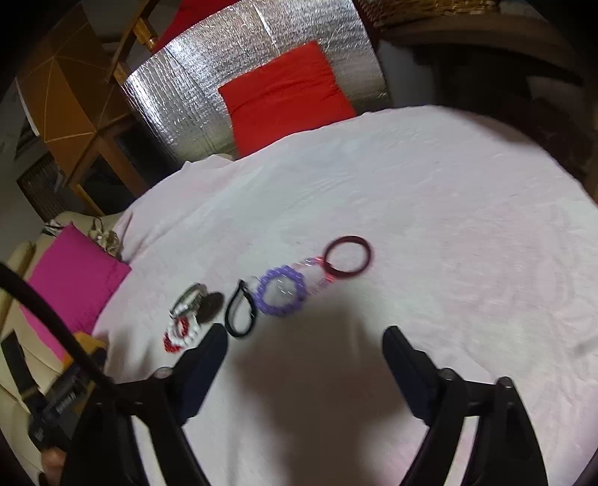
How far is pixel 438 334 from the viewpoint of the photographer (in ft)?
0.488

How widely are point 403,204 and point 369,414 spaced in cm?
22.0

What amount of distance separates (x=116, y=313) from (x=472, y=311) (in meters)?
0.613

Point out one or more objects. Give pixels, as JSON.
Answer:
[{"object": "dark red bangle", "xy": [347, 257]}, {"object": "purple beaded bracelet", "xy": [278, 289]}]

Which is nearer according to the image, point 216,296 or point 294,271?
point 294,271

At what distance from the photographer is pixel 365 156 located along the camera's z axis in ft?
1.120

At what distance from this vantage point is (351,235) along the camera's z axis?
9.59 inches

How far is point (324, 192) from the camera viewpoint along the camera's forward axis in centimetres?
31.3

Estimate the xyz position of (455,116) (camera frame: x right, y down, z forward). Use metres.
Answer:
(0.336, -0.322, 0.341)

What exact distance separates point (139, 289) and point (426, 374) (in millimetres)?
504

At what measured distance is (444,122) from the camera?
1.112 ft

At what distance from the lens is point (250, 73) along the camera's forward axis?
604 millimetres

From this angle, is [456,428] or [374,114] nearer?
[456,428]

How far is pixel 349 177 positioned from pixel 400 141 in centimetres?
14.0

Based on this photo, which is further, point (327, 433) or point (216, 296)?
point (216, 296)

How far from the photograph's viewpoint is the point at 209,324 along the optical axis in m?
0.249

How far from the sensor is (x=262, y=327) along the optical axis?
21.6 cm

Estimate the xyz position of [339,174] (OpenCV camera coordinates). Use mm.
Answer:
(57, -136, 330)
